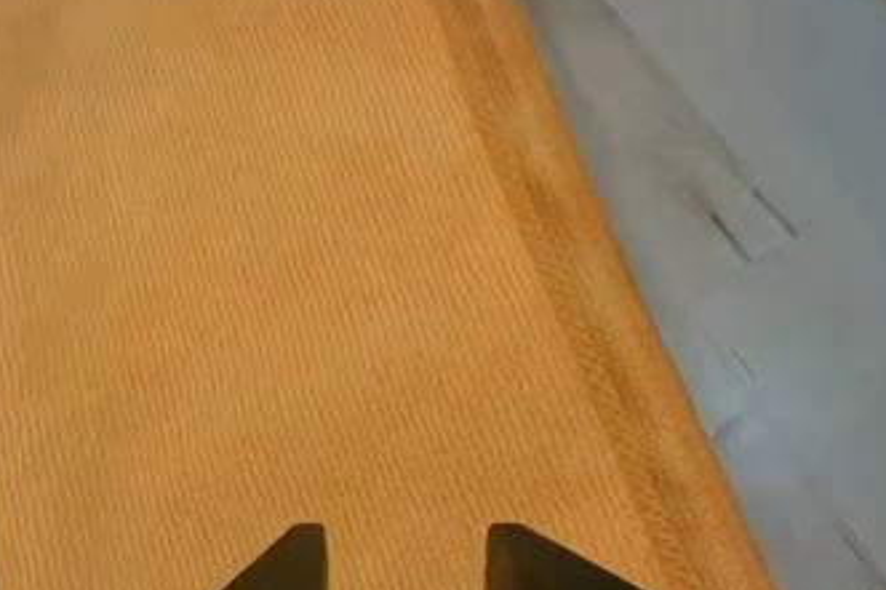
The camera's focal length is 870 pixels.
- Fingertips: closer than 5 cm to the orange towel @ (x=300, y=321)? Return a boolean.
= false
